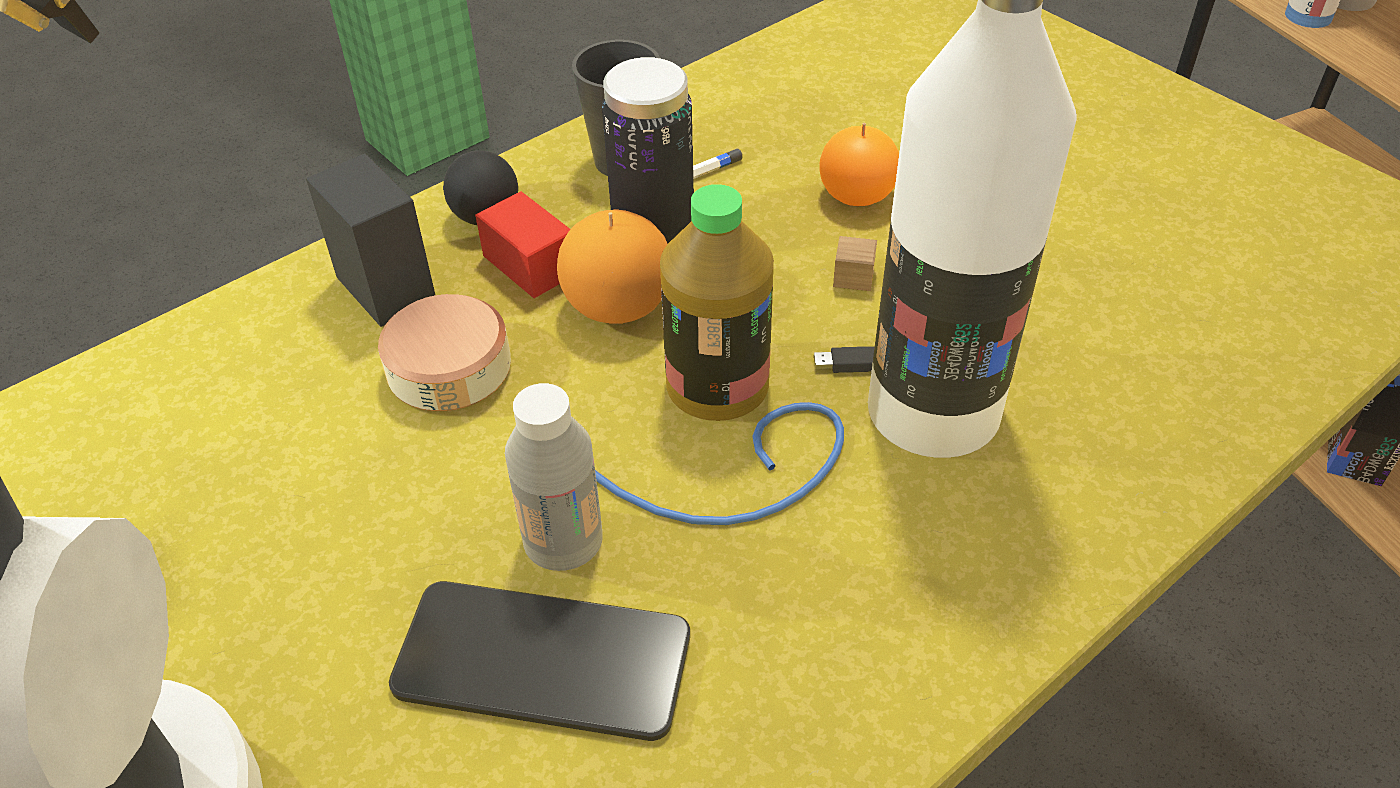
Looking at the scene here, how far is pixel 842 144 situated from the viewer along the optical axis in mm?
915

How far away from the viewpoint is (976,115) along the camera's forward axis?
600mm

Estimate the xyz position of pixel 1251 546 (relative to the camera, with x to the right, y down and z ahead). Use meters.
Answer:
(0.739, 0.204, 1.622)

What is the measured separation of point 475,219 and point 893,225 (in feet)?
1.191

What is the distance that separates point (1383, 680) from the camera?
4.866 feet

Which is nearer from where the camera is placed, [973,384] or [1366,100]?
[973,384]

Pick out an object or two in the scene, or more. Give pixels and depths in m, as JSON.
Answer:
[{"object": "jar", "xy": [649, 142], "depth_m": 0.822}, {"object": "ball", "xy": [478, 183], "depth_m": 0.899}]

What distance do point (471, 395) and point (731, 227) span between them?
0.216 metres

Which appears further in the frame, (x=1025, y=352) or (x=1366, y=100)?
(x=1366, y=100)

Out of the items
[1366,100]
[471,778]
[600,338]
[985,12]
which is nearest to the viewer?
[985,12]

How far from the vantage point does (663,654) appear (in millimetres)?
670

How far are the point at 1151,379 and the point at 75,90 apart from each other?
230.9 centimetres

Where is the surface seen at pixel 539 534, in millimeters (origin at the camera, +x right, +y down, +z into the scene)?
(-92, 81, 695)

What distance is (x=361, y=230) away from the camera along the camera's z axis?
2.635 ft

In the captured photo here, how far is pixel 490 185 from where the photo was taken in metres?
0.901

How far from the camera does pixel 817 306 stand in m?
0.872

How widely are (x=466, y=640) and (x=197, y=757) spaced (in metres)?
0.147

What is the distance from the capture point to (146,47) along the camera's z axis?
252.6 cm
